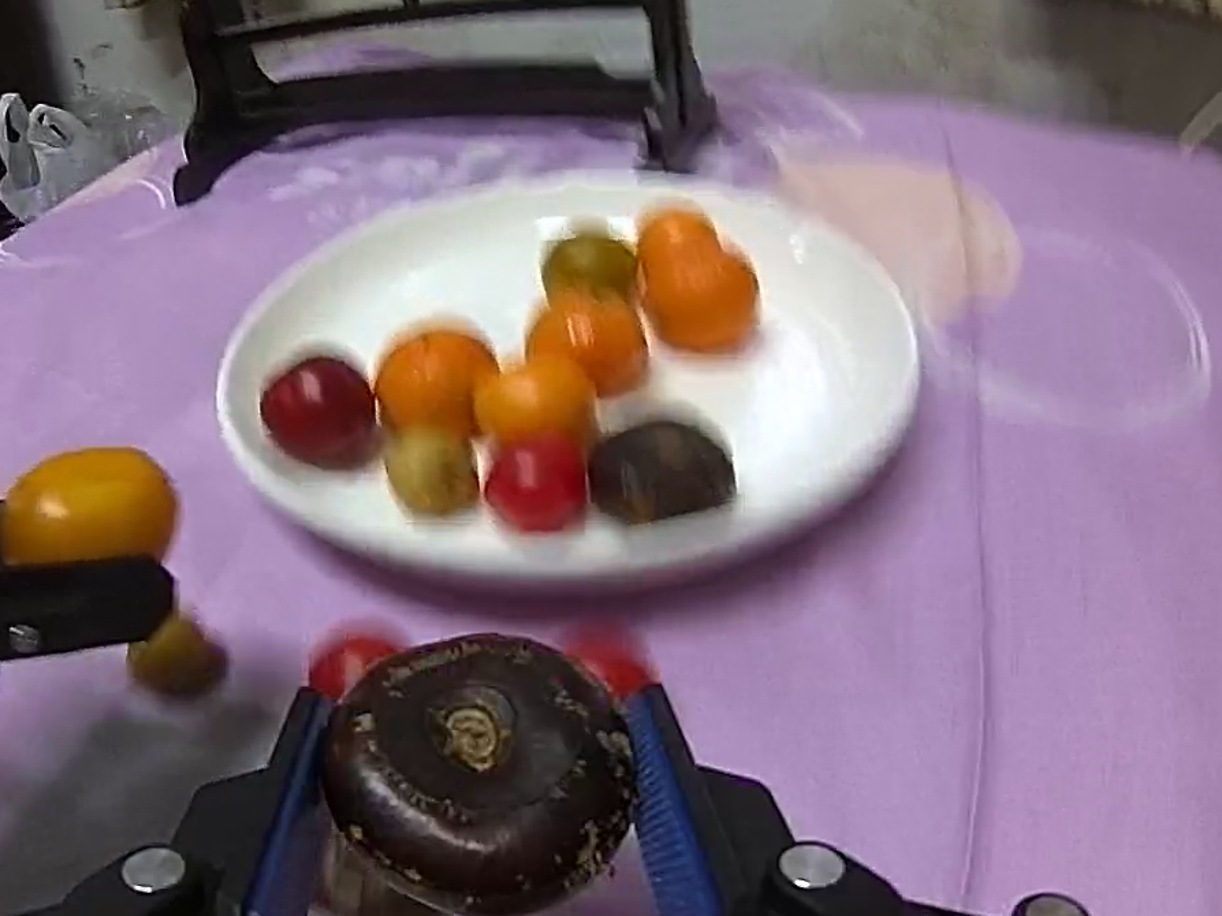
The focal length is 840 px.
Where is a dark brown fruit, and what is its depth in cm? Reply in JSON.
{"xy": [479, 766], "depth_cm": 10.4}
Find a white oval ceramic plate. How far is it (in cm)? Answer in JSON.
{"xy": [812, 409], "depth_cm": 28.1}
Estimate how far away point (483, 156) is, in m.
0.493
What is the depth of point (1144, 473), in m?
0.228
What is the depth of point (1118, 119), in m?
0.754
